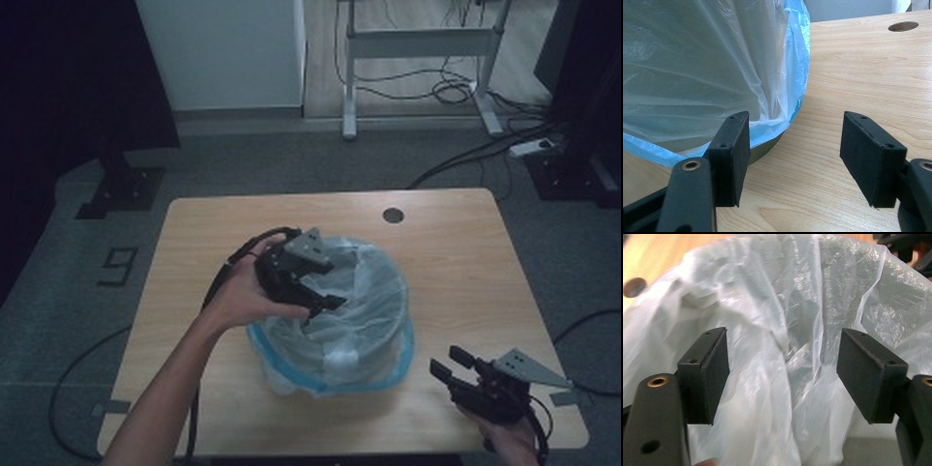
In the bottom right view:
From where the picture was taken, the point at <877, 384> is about 8cm away.
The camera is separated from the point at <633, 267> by 42cm.
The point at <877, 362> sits 8cm from the camera.
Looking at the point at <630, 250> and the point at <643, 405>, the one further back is the point at <630, 250>.
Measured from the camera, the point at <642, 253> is 44cm away.
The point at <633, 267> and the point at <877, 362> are 51cm apart.
